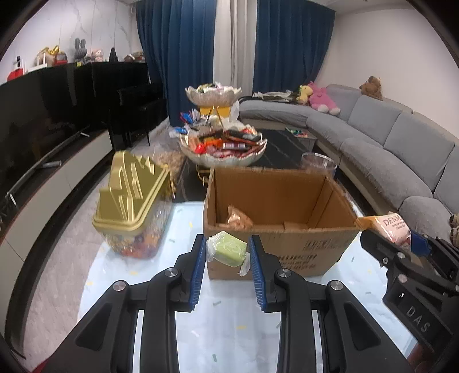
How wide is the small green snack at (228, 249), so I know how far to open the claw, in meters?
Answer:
Somewhere near 0.027 meters.
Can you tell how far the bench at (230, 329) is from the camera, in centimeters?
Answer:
Roughly 22.5 centimeters from the viewpoint.
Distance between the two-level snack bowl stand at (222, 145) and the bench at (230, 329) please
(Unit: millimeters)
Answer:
That's roughly 456 millimeters.
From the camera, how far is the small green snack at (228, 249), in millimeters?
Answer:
About 111 millimeters from the camera.
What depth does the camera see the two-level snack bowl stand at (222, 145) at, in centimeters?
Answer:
About 50.3 centimeters from the camera.
